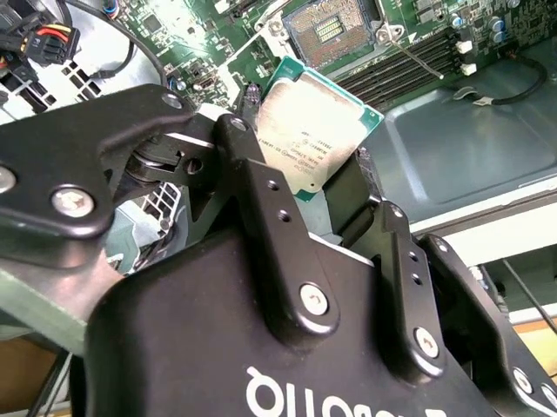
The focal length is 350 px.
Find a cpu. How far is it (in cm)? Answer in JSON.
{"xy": [313, 130], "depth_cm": 14.3}
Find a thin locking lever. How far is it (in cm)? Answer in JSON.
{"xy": [421, 63], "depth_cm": 28.3}
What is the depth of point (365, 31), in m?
0.270
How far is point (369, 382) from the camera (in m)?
0.068
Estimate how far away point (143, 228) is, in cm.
32.0
